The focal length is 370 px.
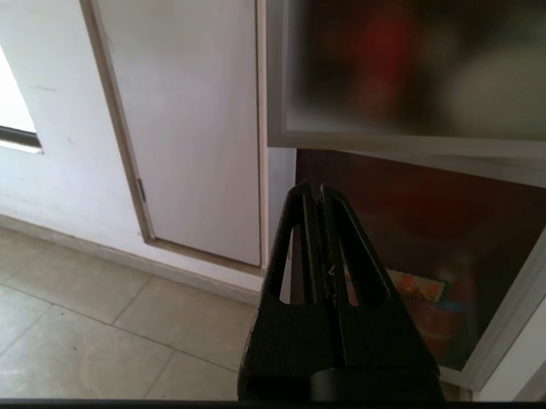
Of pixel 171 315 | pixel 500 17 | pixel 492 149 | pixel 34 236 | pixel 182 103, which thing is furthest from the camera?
pixel 34 236

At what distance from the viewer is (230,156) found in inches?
47.03

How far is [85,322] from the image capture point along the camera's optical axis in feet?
4.81

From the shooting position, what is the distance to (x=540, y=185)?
69.0cm

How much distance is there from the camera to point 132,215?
150.3cm

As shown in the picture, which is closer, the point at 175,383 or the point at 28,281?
the point at 175,383

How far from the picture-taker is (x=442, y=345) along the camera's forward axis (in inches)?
40.46

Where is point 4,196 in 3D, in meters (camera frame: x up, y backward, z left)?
(0.040, -1.778, 1.286)

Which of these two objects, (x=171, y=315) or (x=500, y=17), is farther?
(x=171, y=315)

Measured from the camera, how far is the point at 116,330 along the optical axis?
1439 mm

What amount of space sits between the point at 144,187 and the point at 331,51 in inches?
41.71

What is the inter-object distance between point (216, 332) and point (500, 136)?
1193mm

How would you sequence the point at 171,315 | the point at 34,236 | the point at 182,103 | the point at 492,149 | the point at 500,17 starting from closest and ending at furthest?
the point at 500,17 → the point at 492,149 → the point at 182,103 → the point at 171,315 → the point at 34,236

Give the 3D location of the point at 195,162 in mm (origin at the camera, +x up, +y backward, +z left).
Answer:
(145, -1261, 266)

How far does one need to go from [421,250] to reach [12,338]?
151.1 cm

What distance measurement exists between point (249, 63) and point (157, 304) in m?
1.05

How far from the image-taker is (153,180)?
138.6 centimetres

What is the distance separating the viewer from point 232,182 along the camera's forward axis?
1.25 meters

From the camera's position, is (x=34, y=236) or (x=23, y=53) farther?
(x=34, y=236)

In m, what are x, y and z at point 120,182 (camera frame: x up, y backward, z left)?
(0.086, -1.416, 0.585)

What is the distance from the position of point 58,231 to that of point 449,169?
5.747 ft

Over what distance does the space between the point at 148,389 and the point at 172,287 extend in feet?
1.47

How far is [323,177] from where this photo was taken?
859 millimetres
